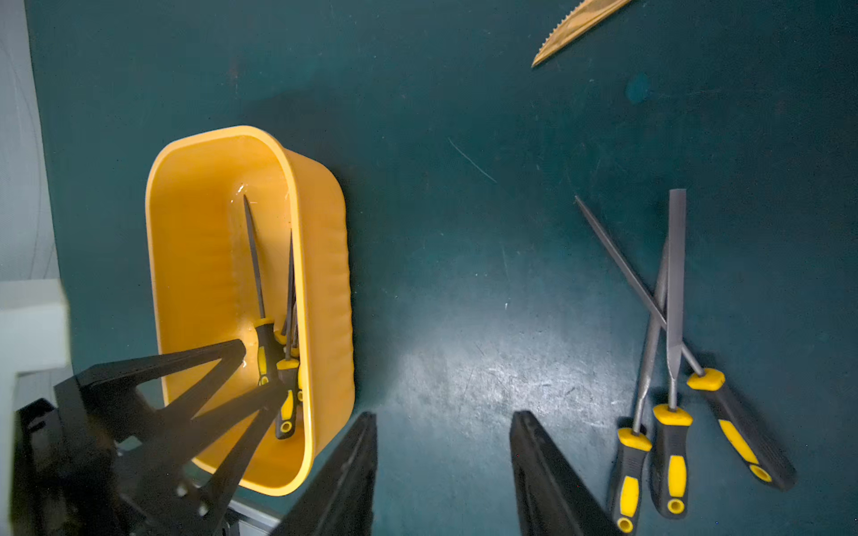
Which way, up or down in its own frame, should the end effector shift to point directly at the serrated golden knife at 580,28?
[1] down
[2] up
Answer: 2
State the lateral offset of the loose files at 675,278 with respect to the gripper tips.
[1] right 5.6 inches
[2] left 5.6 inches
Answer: 1
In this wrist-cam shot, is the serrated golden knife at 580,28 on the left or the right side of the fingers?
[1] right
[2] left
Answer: 1
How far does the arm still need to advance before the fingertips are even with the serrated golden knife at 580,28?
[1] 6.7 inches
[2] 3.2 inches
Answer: 1
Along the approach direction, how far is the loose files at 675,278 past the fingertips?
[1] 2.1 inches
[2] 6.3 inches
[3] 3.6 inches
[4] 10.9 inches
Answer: 3
